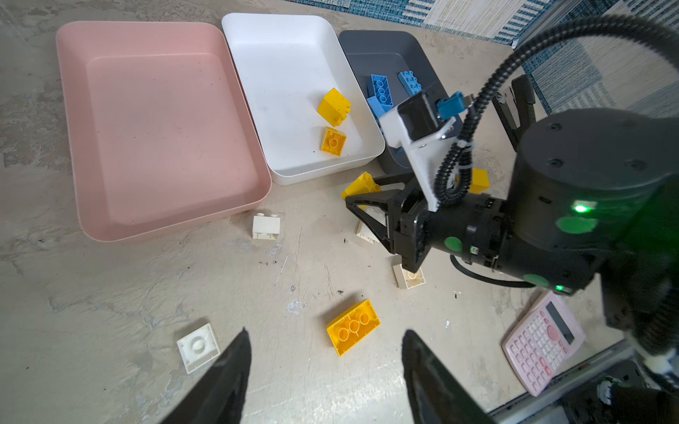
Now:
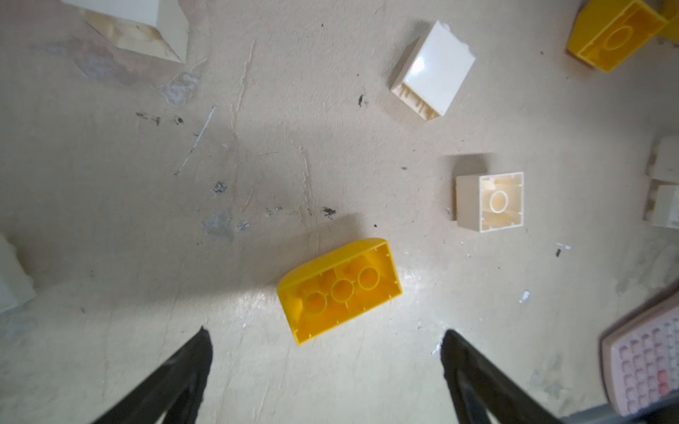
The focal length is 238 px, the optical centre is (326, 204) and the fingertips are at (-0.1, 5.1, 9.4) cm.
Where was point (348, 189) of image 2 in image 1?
[346, 280]
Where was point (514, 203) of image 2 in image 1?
[418, 273]
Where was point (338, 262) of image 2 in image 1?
[349, 312]
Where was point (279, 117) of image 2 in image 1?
[313, 253]
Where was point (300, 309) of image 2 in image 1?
[337, 337]
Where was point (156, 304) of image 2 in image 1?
[268, 351]
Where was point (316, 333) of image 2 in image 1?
[346, 349]
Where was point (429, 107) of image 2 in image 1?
[373, 239]
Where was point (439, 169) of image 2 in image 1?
[384, 264]
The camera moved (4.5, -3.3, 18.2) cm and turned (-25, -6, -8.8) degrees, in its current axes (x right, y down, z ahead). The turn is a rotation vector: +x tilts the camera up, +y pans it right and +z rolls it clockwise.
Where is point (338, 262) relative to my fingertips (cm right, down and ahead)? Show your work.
In image 1: (349, 312)
Lens distortion: small, but non-square pixels can throw off triangulation
Estimated depth: about 12.5 cm
Right of the camera: about 0.6 cm
Down from the camera: about 2.8 cm
From the fingertips = (right, down, depth) - fingertips = (0.6, 2.8, 12.5) - (-0.1, 5.1, 9.4) = (0.7, -2.3, 3.1) cm
Between the fingers? no
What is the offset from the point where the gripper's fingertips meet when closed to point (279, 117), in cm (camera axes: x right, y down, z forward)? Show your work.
In image 1: (313, 253)
Lens distortion: small
With the camera's turn undone = (313, 253) rotated by (25, 6, 8.8) degrees = (339, 147)
Disparity in x = 339 - 279 = 60 px
Pixels from centre = 339 - 326 = 13 px
Depth = (focal length * move right - pixels from centre * move ahead) / disparity = (238 * 4.5 - 13 * 18.2) / 60 = (1071 - 236.6) / 60 = 834.4 / 60 = 13.9 cm
Right of the camera: about -2.7 cm
Down from the camera: about -4.8 cm
From the fingertips = (right, down, depth) - fingertips = (-2.7, -4.8, 13.9) - (-0.1, 5.1, 9.4) = (-2.6, -9.9, 4.5) cm
Between the fingers? no
